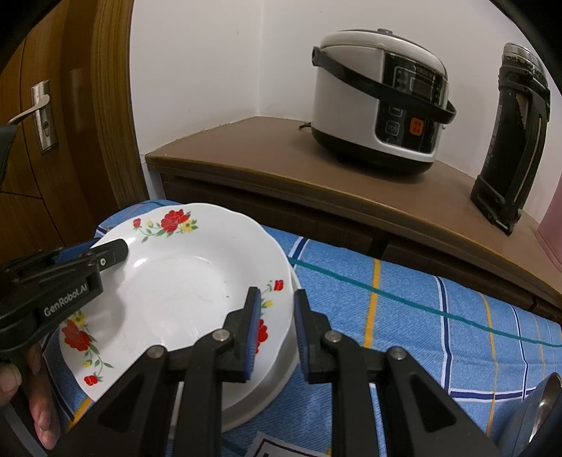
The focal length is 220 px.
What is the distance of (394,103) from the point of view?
6.99 inches

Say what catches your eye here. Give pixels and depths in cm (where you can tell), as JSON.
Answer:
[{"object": "blue checked tablecloth", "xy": [404, 316], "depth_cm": 14.7}, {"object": "black flask", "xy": [513, 140]}, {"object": "white rice cooker", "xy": [376, 105], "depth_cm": 18.9}, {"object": "brown sideboard", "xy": [281, 165], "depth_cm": 25.3}]

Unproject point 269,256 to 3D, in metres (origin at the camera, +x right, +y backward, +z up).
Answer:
(-0.003, -0.147, -0.011)

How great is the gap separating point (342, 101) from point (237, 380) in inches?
11.02

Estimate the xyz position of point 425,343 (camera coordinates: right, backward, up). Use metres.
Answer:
(0.122, -0.126, -0.083)

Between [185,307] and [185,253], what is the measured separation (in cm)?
4.9

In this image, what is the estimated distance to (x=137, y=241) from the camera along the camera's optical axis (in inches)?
6.44

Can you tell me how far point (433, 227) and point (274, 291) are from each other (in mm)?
180

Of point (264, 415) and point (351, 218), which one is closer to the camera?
point (264, 415)

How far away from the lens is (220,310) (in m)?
0.147

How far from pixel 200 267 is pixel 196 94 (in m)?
0.361

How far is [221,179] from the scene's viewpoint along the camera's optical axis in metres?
0.259

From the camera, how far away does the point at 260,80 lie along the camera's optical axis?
0.486 metres

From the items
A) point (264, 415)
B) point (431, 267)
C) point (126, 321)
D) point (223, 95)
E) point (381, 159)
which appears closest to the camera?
point (264, 415)

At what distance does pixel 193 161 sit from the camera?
0.862ft

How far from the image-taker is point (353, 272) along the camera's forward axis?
18.2cm

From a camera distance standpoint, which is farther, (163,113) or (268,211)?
(163,113)

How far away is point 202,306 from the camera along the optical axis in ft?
0.485
